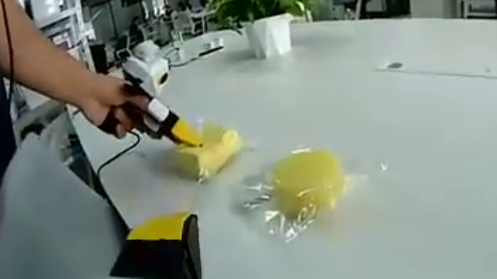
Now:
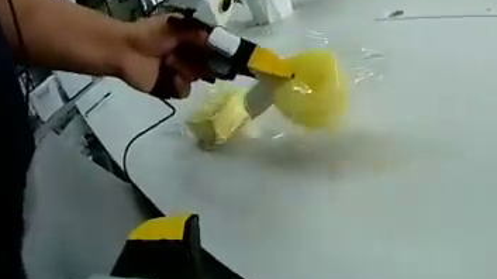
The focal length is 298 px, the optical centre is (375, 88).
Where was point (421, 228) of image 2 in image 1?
out of view
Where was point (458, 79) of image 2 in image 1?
[450, 141]
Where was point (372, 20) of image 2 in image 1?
[370, 69]
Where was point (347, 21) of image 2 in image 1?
[343, 66]
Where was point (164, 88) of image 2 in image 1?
moved
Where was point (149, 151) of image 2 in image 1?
[128, 171]
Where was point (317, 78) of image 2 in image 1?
moved
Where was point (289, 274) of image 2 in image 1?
out of view
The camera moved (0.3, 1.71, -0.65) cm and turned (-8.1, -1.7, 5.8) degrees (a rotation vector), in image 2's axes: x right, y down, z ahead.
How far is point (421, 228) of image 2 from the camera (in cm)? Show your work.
Same point in image 1: out of view, so can't triangulate
Estimated depth ≈ 21.1 cm
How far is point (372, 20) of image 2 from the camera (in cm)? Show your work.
Same point in image 1: (370, 69)
Lens distortion: small
Without the rotation = (370, 69) rotated by (8.1, 1.7, -5.8) degrees = (375, 26)
Disparity in y = 26 − 20 = 6 px, too small to triangulate
Estimated depth ≈ 68.3 cm
